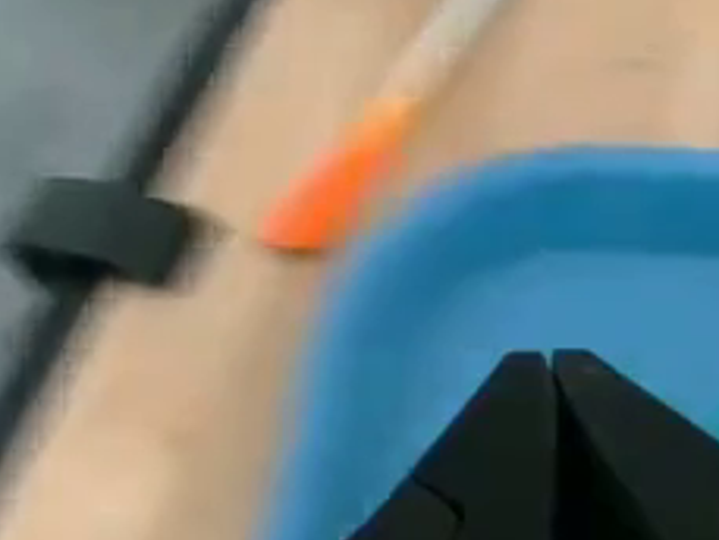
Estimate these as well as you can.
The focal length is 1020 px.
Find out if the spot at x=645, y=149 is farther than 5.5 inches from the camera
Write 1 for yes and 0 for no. 1
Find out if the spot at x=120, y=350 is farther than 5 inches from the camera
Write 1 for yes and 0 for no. 1
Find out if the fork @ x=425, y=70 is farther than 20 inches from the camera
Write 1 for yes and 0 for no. 0
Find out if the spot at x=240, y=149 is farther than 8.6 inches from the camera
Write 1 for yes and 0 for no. 1
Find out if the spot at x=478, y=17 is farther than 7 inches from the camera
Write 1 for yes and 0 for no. 1
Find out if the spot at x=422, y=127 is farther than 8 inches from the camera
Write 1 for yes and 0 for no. 1
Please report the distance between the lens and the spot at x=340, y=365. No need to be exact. 9 inches
